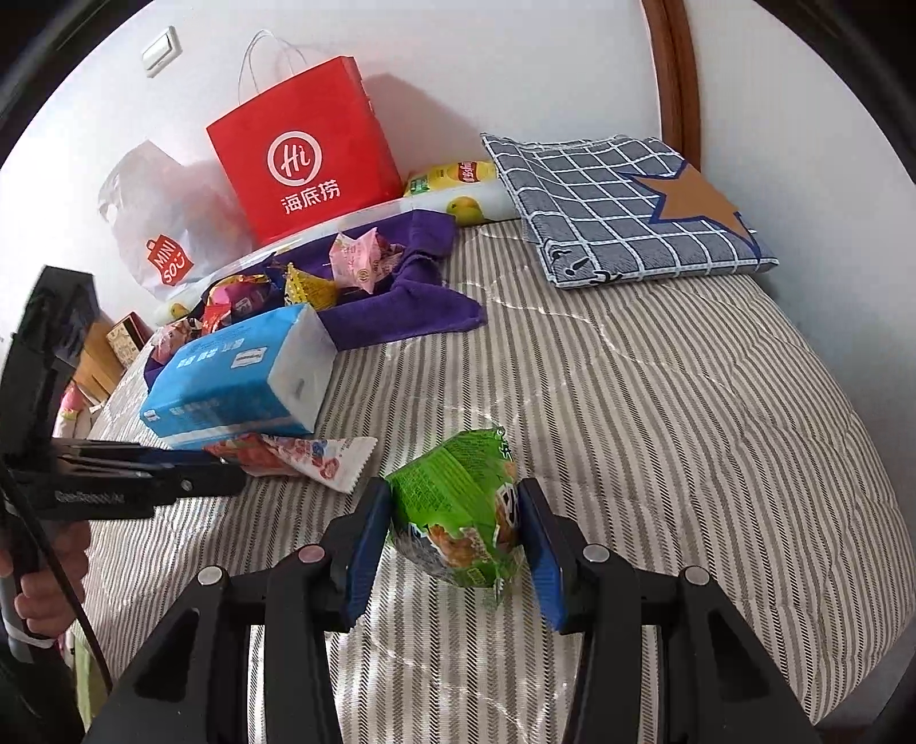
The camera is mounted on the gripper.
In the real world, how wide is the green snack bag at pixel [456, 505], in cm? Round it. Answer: 4 cm
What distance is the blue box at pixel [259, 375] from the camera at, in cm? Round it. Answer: 18 cm
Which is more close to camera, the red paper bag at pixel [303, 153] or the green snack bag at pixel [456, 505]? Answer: The green snack bag
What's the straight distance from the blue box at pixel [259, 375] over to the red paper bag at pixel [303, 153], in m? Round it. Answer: 0.37 m
